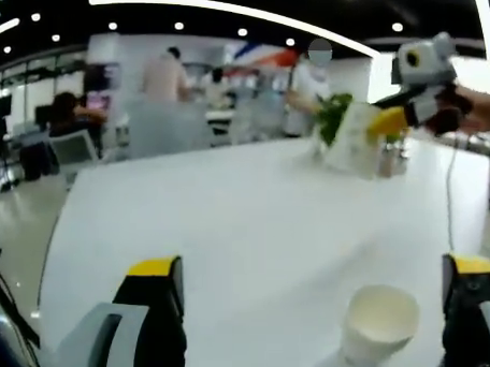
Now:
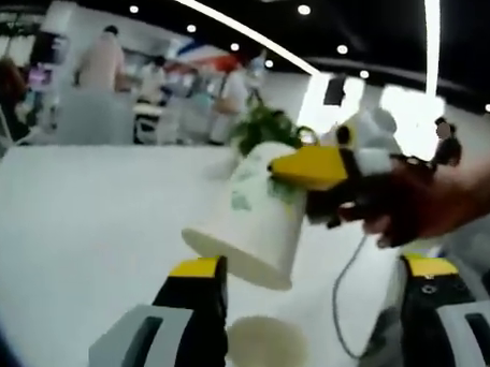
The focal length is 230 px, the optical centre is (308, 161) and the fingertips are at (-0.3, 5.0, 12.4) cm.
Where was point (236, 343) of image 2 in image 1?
[355, 309]
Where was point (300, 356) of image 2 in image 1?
[412, 322]
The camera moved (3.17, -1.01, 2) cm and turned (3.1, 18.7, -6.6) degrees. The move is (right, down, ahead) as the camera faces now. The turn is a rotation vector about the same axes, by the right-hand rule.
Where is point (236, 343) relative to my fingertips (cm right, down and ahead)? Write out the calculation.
In image 1: (355, 309)
Lens distortion: too large to triangulate
Estimated depth ≈ 14.4 cm
Right of the camera ≈ -6.2 cm
Down from the camera ≈ 15.8 cm
Offset = (right, down, depth) − fingertips = (-6.2, 15.8, 14.4) − (-0.3, 5.0, 12.4) = (-5.9, 10.8, 2.0) cm
Would the fingertips close on that exact spot? no
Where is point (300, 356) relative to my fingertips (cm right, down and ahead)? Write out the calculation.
In image 1: (412, 322)
Lens distortion: too large to triangulate
Estimated depth ≈ 14.6 cm
Right of the camera ≈ -0.7 cm
Down from the camera ≈ 17.1 cm
Offset = (right, down, depth) − fingertips = (-0.7, 17.1, 14.6) − (-0.3, 5.0, 12.4) = (-0.4, 12.1, 2.2) cm
Would the fingertips close on that exact spot? no
